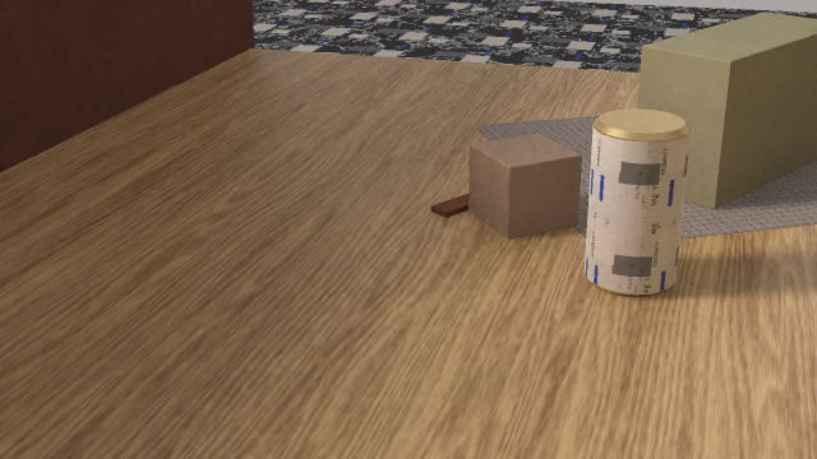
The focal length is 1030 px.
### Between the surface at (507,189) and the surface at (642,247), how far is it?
139 millimetres

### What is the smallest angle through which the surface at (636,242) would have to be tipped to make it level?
90°

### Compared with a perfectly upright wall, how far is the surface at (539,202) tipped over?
0°

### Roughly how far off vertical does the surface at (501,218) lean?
0°

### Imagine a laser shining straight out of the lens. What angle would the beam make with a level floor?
23°

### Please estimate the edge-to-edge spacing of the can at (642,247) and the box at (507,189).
70 millimetres

